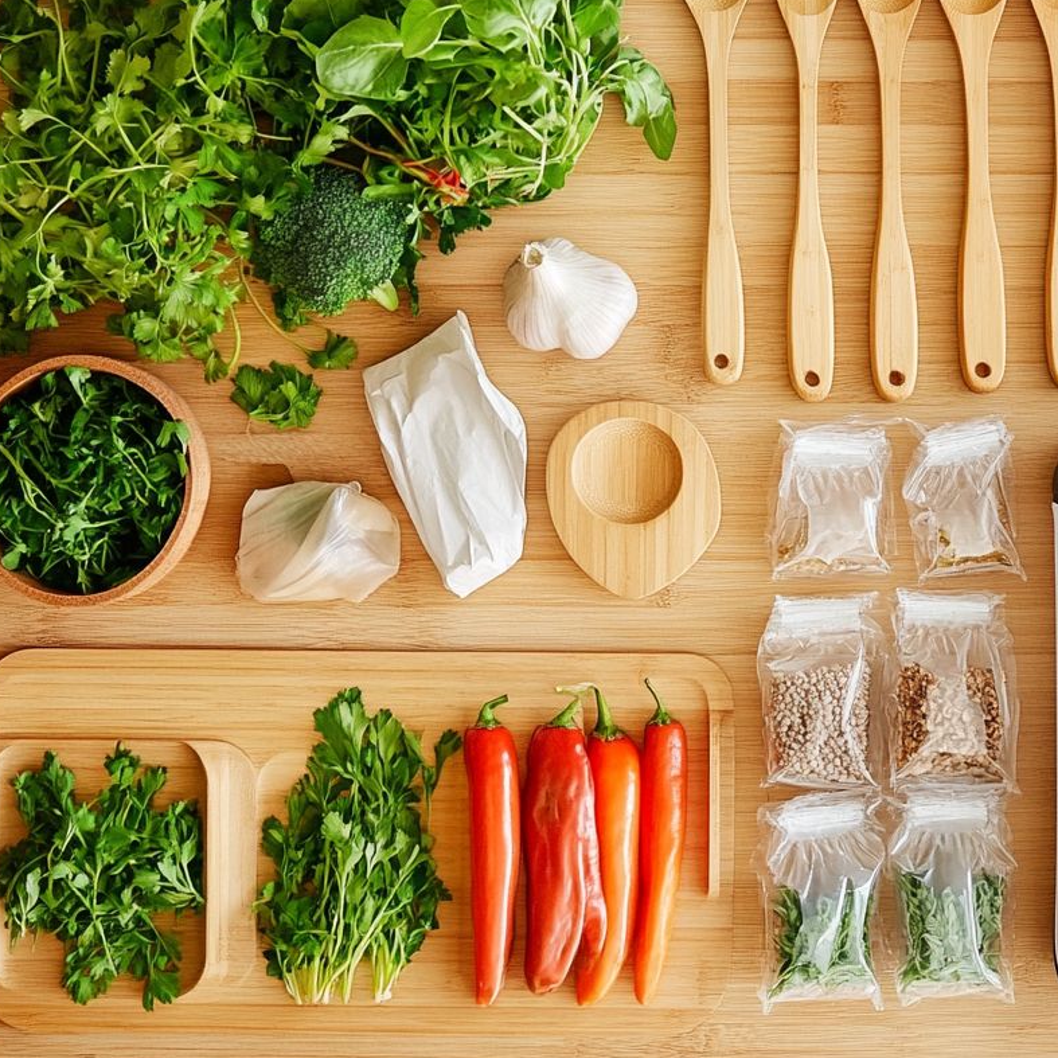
How far into the scene is the bunch of cilantro at 102,874, counting from the camera? Measure in centimeters. Answer in a sentence. Its depth is about 68.9 cm.
Determine the distance from the bunch of cilantro at 102,874 to the red chili pepper at 658,846. Measure in centimeters. Tell me briefly. Close to 23.7 cm.
How broad is the red chili pepper at 658,846? Measure in centimeters. Tell me briefly. Somewhere near 1.9 cm.
Edge to edge, how wide is the bunch of cilantro at 102,874? Measure in centimeters. Tell me briefly. About 8.9 cm across.
Estimate the camera's range to the red chili pepper at 658,846. Measure in centimeters. Tell me briefly. Somewhere near 69.7 cm.
What is the true length of the red chili pepper at 658,846, not its size in pixels? Measure in centimeters. Tell me briefly. 13.8 cm.
